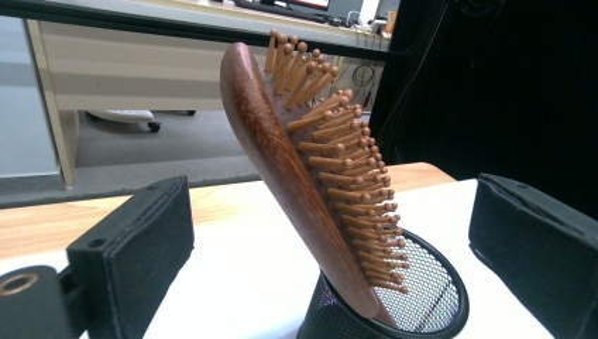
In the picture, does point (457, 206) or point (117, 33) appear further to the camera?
point (117, 33)

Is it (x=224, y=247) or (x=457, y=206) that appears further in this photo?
(x=457, y=206)

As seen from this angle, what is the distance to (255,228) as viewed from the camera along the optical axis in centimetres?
33.5

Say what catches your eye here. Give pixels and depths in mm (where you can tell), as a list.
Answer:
- cup [394,300]
- brush [310,175]: 83 mm

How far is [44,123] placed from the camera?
1.065m

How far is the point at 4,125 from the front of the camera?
3.339ft

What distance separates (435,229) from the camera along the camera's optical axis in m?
0.399

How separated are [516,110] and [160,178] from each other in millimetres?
1509

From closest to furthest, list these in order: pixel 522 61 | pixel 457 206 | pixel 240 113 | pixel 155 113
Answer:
pixel 240 113 → pixel 457 206 → pixel 522 61 → pixel 155 113

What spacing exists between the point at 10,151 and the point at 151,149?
56.9 centimetres

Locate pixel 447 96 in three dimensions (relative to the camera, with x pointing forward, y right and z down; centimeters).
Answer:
(141.3, 68.7, -33.8)

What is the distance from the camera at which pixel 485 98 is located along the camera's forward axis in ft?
4.194

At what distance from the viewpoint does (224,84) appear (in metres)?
0.090

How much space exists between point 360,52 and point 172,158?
1.024m

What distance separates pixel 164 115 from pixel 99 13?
1.229 m

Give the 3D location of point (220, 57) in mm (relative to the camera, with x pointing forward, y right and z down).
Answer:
(1245, -322, -458)

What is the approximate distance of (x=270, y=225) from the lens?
34.4 cm

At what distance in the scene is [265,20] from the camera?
4.060ft
